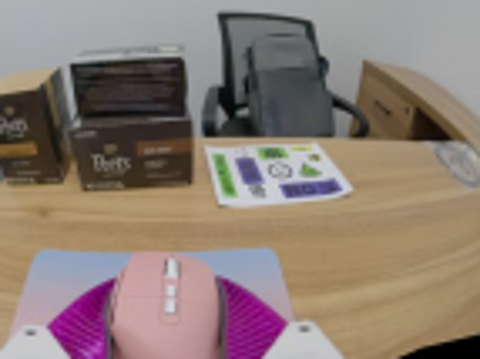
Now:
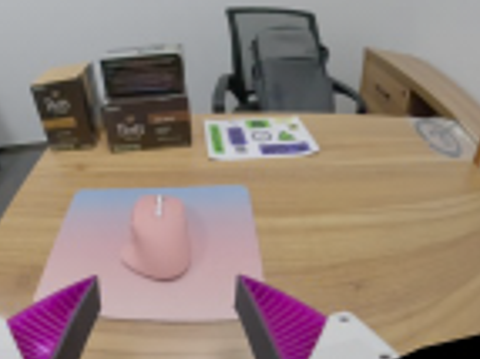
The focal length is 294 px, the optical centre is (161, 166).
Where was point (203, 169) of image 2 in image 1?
[212, 221]
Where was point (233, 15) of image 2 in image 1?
[225, 20]
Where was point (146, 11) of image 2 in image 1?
[127, 14]
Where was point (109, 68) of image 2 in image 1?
[81, 77]
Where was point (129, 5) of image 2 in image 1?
[109, 6]
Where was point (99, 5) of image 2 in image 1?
[76, 6]
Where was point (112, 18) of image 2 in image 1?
[90, 21]
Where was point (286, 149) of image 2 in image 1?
[313, 189]
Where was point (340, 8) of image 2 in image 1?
[336, 17]
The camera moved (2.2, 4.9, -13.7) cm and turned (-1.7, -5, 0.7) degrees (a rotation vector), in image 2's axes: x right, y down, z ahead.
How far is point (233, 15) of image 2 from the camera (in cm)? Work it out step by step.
In image 1: (225, 20)
Lens distortion: too large to triangulate
Estimated depth: about 113.3 cm
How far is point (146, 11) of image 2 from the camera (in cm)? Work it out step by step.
In image 1: (127, 14)
Lens distortion: too large to triangulate
Estimated depth: about 148.2 cm
